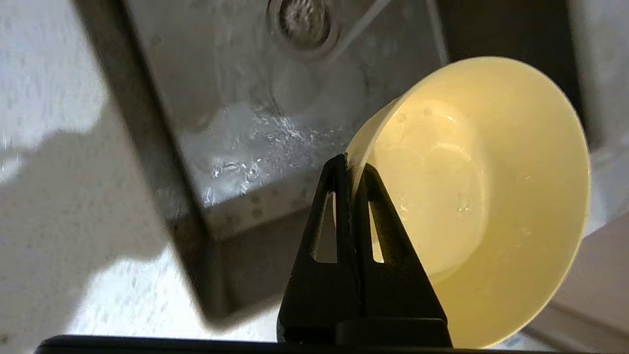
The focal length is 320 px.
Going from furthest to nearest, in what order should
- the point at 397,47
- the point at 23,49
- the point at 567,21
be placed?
the point at 397,47 > the point at 567,21 > the point at 23,49

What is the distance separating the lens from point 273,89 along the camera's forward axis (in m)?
0.487

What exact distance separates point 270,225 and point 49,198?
0.917 feet

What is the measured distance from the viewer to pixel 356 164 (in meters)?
0.118

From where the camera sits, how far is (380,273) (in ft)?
0.270

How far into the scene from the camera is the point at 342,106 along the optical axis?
525mm

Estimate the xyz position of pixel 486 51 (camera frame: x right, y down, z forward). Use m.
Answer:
(0.260, -0.198, 0.492)

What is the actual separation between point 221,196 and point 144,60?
0.208 meters

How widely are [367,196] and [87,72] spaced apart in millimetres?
219

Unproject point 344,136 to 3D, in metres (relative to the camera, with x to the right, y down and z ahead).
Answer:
(0.046, -0.072, 0.527)

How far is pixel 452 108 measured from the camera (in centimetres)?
16.1

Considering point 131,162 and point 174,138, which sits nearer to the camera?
point 131,162

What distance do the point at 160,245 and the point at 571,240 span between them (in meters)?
0.254

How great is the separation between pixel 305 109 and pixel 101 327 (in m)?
0.374

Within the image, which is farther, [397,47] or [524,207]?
[397,47]

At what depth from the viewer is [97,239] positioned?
0.228 m

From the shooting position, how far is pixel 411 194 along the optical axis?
0.560 feet

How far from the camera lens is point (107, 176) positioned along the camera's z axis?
0.741 feet

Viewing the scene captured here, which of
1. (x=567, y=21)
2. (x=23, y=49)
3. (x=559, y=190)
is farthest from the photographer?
(x=567, y=21)

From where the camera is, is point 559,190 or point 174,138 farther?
point 174,138

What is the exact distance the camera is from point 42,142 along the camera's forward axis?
211 mm

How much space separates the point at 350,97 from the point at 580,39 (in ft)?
0.982

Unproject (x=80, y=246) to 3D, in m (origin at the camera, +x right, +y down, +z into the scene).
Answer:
(-0.166, 0.046, 0.225)
